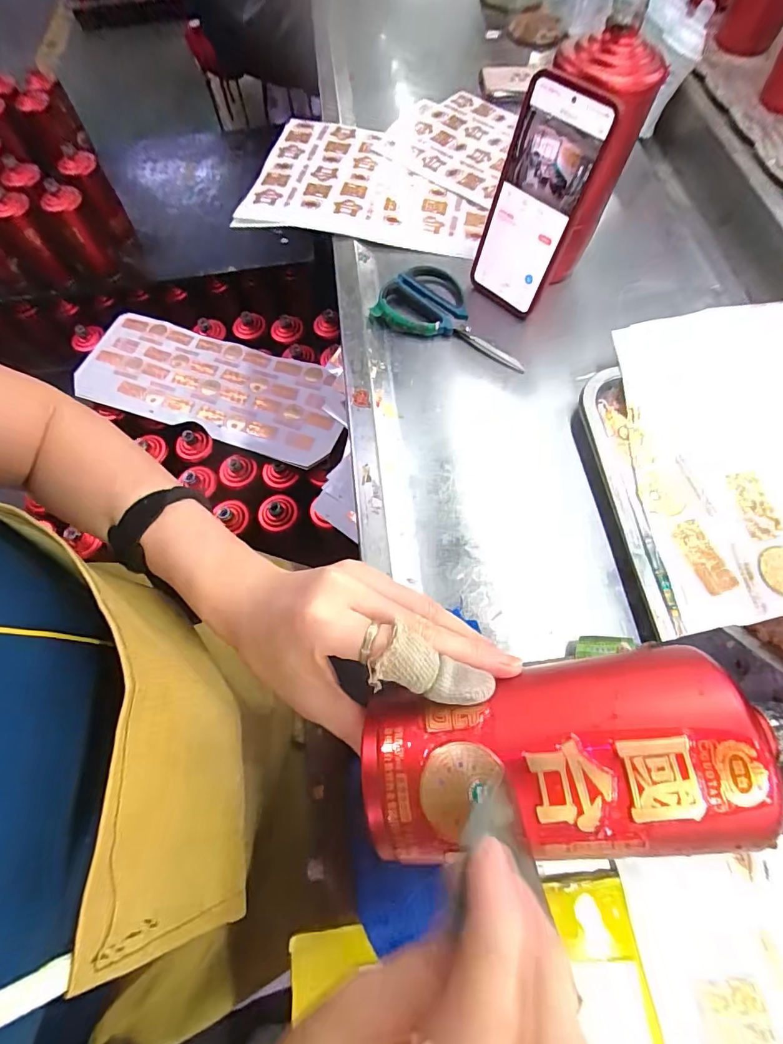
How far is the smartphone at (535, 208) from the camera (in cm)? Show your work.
Opposite edges: (578, 82), (494, 302)
Physical size parallel to the image plane ≈ 21.1 cm
Apparent size = √((578 − 494)² + (302 − 82)²) = 235 px
Focal length ≈ 440 px
Distance from the camera = focal length × physical size ÷ apparent size = 440 × 21.1 ÷ 235 = 39.5 cm
